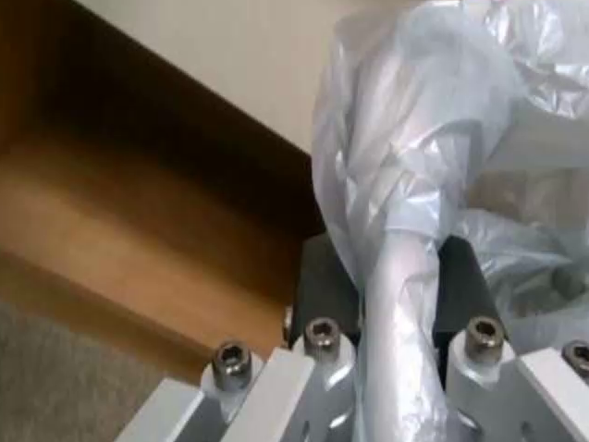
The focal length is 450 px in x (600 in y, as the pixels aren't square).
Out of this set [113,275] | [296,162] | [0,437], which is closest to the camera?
[0,437]

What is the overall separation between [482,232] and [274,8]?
22.1 cm

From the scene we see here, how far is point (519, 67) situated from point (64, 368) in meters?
0.48

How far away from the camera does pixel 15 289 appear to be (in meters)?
0.47

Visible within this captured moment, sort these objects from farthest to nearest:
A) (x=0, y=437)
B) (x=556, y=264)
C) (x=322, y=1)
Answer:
(x=0, y=437), (x=322, y=1), (x=556, y=264)

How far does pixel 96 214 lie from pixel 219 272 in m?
0.14

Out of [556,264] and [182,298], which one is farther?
[182,298]

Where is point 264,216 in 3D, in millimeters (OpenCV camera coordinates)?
(-40, -5, 657)

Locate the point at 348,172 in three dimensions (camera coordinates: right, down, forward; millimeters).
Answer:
(14, -9, 115)

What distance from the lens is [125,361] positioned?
0.51 m

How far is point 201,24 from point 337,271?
251 mm

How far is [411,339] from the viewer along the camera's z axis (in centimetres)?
9.5

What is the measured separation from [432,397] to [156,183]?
541mm

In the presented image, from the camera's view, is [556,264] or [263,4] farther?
[263,4]

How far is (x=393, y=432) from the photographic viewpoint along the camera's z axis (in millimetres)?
89

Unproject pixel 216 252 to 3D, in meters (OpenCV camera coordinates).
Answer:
(-0.094, 0.029, 0.572)

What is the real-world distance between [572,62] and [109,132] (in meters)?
0.58

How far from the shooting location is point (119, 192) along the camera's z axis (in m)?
0.55

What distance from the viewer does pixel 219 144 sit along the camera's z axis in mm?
702

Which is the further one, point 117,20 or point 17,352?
point 17,352

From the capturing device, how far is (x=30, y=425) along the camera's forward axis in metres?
0.43

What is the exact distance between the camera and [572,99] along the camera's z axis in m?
0.11

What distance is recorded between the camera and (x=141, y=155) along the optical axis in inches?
23.84
